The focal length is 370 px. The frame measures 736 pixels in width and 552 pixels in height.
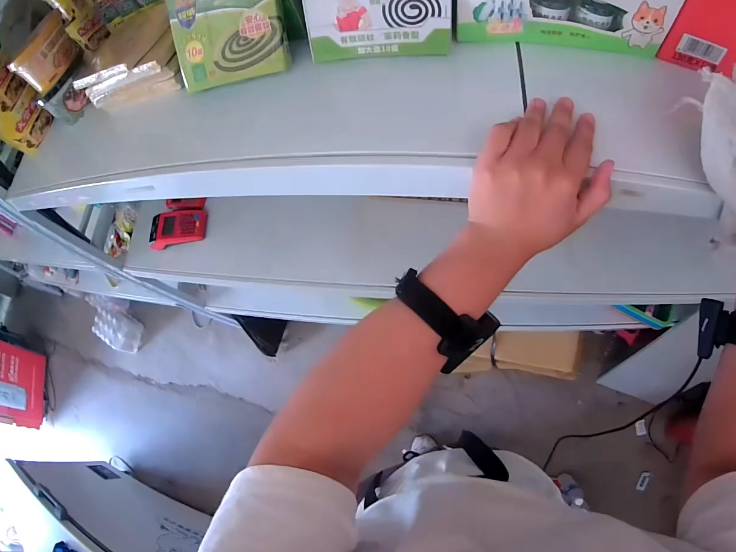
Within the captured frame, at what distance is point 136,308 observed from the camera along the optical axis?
179.1 cm

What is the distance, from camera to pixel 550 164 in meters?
0.230

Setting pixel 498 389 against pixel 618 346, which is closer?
pixel 618 346

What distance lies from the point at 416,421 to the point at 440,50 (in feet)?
4.622

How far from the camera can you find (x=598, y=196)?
0.240 m

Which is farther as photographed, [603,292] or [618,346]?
[618,346]

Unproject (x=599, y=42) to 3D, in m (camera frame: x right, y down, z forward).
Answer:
(0.226, -0.243, 0.268)

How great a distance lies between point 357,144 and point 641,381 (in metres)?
1.542

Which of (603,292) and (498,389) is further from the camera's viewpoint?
(498,389)

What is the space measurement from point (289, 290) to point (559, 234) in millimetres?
827

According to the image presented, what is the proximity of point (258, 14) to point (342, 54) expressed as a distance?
0.100 meters

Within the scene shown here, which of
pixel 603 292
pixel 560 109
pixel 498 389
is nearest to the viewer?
pixel 560 109

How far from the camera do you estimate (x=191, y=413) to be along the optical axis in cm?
161.1

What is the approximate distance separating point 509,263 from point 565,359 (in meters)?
1.206

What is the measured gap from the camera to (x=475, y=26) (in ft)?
0.951

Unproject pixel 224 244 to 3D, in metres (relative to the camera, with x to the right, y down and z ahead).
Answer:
(-0.336, -0.069, 0.814)

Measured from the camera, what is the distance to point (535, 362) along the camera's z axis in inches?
50.64

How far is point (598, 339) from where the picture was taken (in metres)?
1.277

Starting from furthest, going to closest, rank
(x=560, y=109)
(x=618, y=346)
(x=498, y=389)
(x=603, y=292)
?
(x=498, y=389)
(x=618, y=346)
(x=603, y=292)
(x=560, y=109)

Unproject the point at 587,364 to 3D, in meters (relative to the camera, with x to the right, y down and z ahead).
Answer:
(0.880, 0.381, 1.293)

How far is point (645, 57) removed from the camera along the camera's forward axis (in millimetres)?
266

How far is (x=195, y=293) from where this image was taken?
1161mm

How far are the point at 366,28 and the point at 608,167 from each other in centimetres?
25.3
